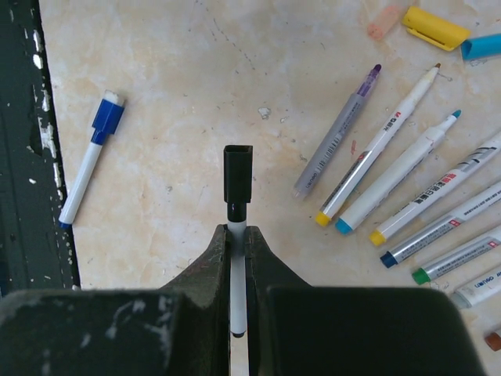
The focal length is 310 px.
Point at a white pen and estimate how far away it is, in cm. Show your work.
Location: (405, 106)
Edges: (319, 223), (438, 64)
Apparent size = sqrt((438 - 319)**2 + (223 - 64)**2) = 199 px
True size ~ 13.2 cm
Depth = focal length * true size / apparent size = 310 * 13.2 / 199 = 20.6 cm
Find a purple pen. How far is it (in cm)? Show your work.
Location: (358, 98)
Edges: (297, 196), (380, 64)
Apparent size = sqrt((380 - 297)**2 + (196 - 64)**2) = 156 px
True size ~ 10.5 cm
Depth = focal length * true size / apparent size = 310 * 10.5 / 156 = 20.9 cm
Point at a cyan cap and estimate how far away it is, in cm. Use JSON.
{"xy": [481, 47], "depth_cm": 19.4}
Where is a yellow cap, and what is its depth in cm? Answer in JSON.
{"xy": [322, 219], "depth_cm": 20.9}
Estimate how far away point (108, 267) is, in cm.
23.9
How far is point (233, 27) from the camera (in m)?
0.222
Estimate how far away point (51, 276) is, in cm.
24.4
